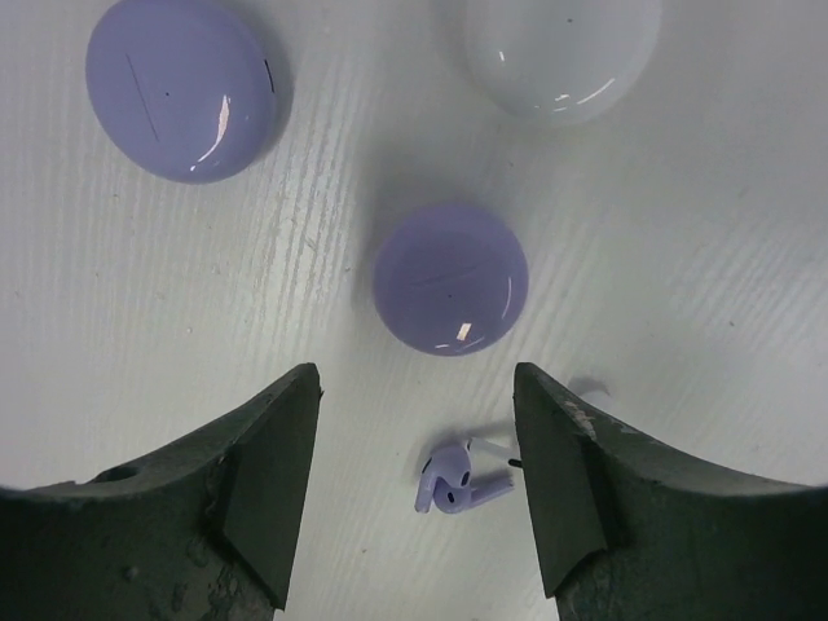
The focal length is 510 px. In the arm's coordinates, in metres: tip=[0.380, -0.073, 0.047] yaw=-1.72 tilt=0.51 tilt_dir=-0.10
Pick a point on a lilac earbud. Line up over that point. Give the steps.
Lilac earbud: pixel (446, 485)
Going straight down, the gripper lands at: (415, 352)
Offset right in the picture ≈ 0.011 m
Offset up in the picture ≈ -0.063 m
Picture right, in the arm's axes = (cos(yaw), sin(yaw)) = (cos(-1.72), sin(-1.72)) = (-0.149, -0.989)
Picture up, in the arm's axes = (-sin(yaw), cos(yaw)) = (0.989, -0.149)
Move = offset right · picture right + offset up · picture up = 0.011 · (-0.149, -0.989) + (-0.063) · (0.989, -0.149) = (-0.064, -0.001) m
Target = tip + move = (0.380, -0.073) + (-0.064, -0.001) = (0.316, -0.074) m
Distance to move = √((-0.064)² + (-0.001)²) = 0.064 m
Already lined up (within 0.02 m)? 0.064 ≥ 0.02, so no
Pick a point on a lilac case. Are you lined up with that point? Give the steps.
Lilac case: pixel (179, 80)
Going straight down, the gripper lands at: (415, 352)
Offset right in the picture ≈ -0.060 m
Offset up in the picture ≈ 0.081 m
Picture right, in the arm's axes = (cos(yaw), sin(yaw)) = (cos(-1.72), sin(-1.72)) = (-0.149, -0.989)
Picture up, in the arm's axes = (-sin(yaw), cos(yaw)) = (0.989, -0.149)
Move = offset right · picture right + offset up · picture up = -0.060 · (-0.149, -0.989) + 0.081 · (0.989, -0.149) = (0.089, 0.047) m
Target = tip + move = (0.380, -0.073) + (0.089, 0.047) = (0.469, -0.026) m
Distance to move = √(0.089² + 0.047²) = 0.101 m
Lined up (within 0.02 m)? 0.101 ≥ 0.02, so no
